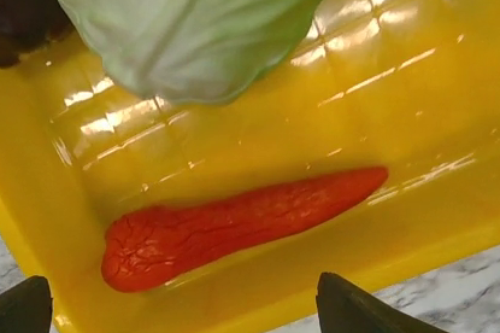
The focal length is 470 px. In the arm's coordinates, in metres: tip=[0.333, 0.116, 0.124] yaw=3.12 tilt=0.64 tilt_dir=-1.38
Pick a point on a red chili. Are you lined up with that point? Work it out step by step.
Red chili: pixel (157, 244)
Going straight down, the gripper lands at: (214, 225)
Error right in the image ≈ -0.026 m
Error up in the image ≈ -0.009 m
Image right, in the arm's axes = (cos(yaw), sin(yaw)) = (cos(3.12), sin(3.12)) = (-1.000, 0.022)
Image up, in the arm's axes = (-sin(yaw), cos(yaw)) = (-0.022, -1.000)
Move = error right × image right + error up × image up = -0.026 × (-1.000, 0.022) + (-0.009) × (-0.022, -1.000) = (0.026, 0.008) m
Goal = tip + move = (0.333, 0.116) + (0.026, 0.008) = (0.359, 0.124) m
Length of the move = √(0.026² + 0.008²) = 0.027 m
Lined up (within 0.02 m)? 0.027 ≥ 0.02, so no
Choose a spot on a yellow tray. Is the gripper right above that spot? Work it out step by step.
Yellow tray: pixel (437, 64)
Going straight down, the gripper lands at: (214, 225)
Error right in the image ≈ 0.101 m
Error up in the image ≈ 0.072 m
Image right, in the arm's axes = (cos(yaw), sin(yaw)) = (cos(3.12), sin(3.12)) = (-1.000, 0.022)
Image up, in the arm's axes = (-sin(yaw), cos(yaw)) = (-0.022, -1.000)
Move = error right × image right + error up × image up = 0.101 × (-1.000, 0.022) + 0.072 × (-0.022, -1.000) = (-0.103, -0.070) m
Goal = tip + move = (0.333, 0.116) + (-0.103, -0.070) = (0.230, 0.046) m
Length of the move = √((-0.103)² + (-0.070)²) = 0.125 m
Lined up (within 0.02 m)? 0.125 ≥ 0.02, so no
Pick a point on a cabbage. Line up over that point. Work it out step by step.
Cabbage: pixel (189, 15)
Going straight down, the gripper lands at: (214, 225)
Error right in the image ≈ 0.000 m
Error up in the image ≈ 0.082 m
Image right, in the arm's axes = (cos(yaw), sin(yaw)) = (cos(3.12), sin(3.12)) = (-1.000, 0.022)
Image up, in the arm's axes = (-sin(yaw), cos(yaw)) = (-0.022, -1.000)
Move = error right × image right + error up × image up = 0.000 × (-1.000, 0.022) + 0.082 × (-0.022, -1.000) = (-0.002, -0.082) m
Goal = tip + move = (0.333, 0.116) + (-0.002, -0.082) = (0.331, 0.034) m
Length of the move = √((-0.002)² + (-0.082)²) = 0.082 m
Lined up before the move (within 0.02 m)? 0.082 ≥ 0.02, so no
